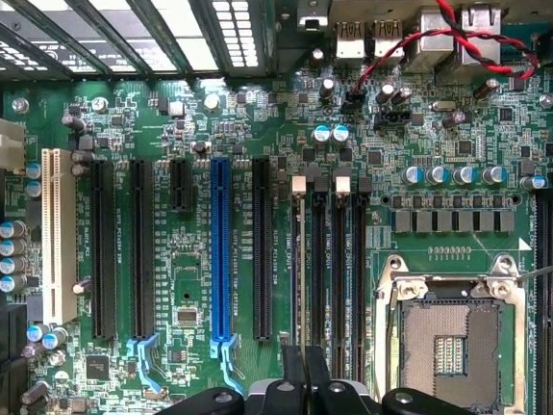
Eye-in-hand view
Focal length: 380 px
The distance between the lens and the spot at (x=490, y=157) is 194 millimetres.
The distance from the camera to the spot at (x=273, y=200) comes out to 195 millimetres.
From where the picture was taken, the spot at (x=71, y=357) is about 195 millimetres away.
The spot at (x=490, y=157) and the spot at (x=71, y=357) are 241 millimetres apart.
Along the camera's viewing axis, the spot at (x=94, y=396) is 195 millimetres out.
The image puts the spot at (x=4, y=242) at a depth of 187 millimetres.
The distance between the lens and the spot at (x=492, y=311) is 192 millimetres.
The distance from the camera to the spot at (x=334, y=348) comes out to 192 millimetres.
